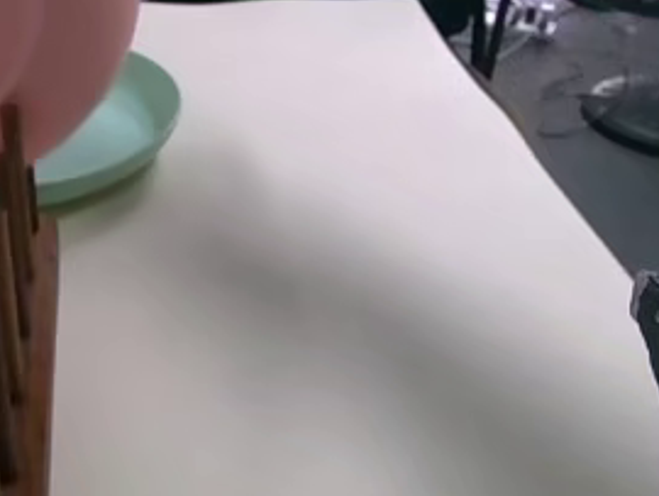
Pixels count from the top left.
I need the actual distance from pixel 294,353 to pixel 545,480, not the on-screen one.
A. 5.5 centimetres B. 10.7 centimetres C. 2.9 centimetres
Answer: B
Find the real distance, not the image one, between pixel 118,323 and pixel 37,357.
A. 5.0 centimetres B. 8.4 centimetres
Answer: A
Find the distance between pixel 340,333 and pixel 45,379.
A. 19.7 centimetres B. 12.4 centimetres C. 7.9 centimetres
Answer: B
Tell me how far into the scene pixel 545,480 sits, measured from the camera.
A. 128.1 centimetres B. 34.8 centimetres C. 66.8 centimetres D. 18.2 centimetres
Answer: B
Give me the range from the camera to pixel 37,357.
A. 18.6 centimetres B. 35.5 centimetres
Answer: B
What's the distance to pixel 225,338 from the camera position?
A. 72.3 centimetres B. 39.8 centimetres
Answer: B
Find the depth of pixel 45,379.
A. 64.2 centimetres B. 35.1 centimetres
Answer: B
